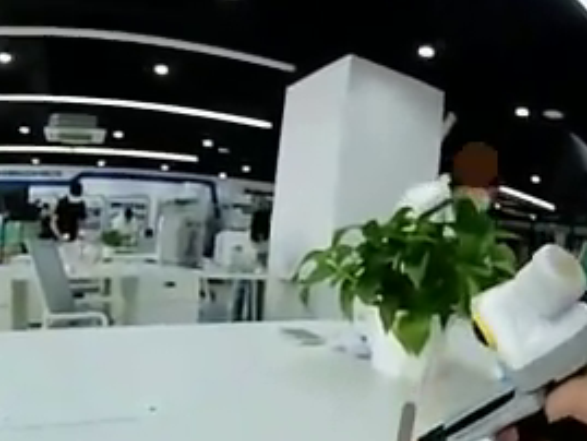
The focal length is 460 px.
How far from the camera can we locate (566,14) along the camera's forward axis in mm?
2294

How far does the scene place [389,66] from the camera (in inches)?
138.66

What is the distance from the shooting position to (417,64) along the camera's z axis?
3.459 metres

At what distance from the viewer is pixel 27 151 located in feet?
16.602

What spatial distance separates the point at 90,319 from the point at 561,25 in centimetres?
311.7

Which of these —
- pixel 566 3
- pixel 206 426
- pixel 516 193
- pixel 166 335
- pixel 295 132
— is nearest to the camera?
pixel 206 426

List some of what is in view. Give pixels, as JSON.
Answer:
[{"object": "tweezers", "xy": [404, 428]}]

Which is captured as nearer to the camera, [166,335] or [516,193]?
[166,335]

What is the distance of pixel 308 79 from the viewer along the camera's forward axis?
150.99 inches

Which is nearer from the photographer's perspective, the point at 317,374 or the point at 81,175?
the point at 317,374

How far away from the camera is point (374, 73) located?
3.407 m

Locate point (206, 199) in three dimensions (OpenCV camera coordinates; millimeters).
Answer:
(-1070, -279, 5637)

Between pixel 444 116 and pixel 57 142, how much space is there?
14.308 ft

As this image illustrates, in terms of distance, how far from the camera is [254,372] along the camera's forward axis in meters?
0.761

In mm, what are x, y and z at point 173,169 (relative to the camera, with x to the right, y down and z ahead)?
(-1495, -685, 5650)

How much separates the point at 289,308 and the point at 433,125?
1.888 meters

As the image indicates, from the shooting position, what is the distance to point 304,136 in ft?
12.269

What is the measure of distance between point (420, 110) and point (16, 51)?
11.867 feet
